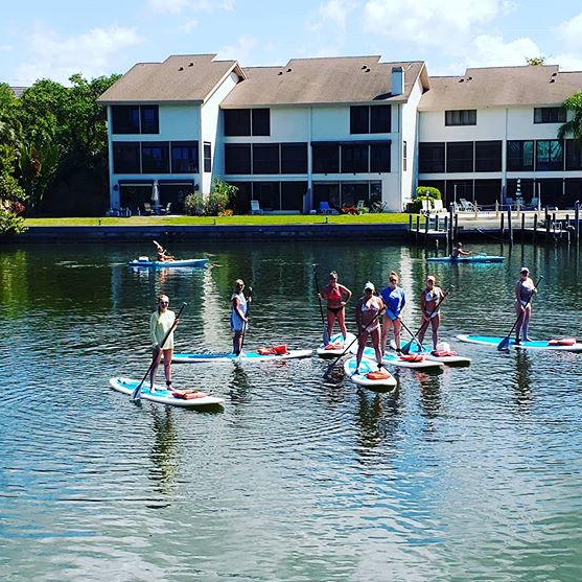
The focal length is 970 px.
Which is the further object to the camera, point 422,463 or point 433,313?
point 433,313

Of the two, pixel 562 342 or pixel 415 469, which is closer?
pixel 415 469

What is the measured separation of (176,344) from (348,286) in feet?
58.1

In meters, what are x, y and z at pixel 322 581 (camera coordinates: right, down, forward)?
(0.48, 4.44, 14.82)

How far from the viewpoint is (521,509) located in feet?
56.7

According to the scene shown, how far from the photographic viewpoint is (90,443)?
21.2 meters

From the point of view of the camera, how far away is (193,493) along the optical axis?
60.0ft

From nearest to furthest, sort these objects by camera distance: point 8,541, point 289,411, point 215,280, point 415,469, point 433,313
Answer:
point 8,541 < point 415,469 < point 289,411 < point 433,313 < point 215,280

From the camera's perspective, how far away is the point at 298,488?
18415 mm

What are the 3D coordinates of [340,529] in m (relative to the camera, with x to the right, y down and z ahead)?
(0.84, 4.07, 16.58)

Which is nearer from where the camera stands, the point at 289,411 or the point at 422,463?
the point at 422,463

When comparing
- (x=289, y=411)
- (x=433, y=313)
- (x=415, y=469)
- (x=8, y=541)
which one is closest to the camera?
(x=8, y=541)

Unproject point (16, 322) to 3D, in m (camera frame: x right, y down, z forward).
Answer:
(-10.83, 1.24, 38.44)

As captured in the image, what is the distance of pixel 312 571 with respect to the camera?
596 inches

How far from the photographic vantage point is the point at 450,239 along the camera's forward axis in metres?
74.5

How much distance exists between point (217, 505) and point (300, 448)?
343 cm

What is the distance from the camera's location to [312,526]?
16.7 metres

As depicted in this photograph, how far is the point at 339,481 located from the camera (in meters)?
18.8

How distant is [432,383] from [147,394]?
7621 millimetres

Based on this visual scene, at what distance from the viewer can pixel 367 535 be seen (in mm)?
16303

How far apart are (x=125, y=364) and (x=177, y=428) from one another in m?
7.73

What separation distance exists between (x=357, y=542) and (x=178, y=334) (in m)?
19.6

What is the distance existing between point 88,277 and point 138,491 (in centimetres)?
3817
